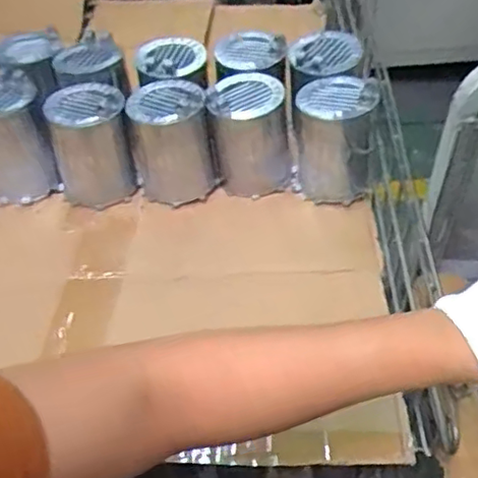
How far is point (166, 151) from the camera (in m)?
0.694
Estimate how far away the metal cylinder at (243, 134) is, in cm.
73.6
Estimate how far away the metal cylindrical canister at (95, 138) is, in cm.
73.6
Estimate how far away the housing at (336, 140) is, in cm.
71.5
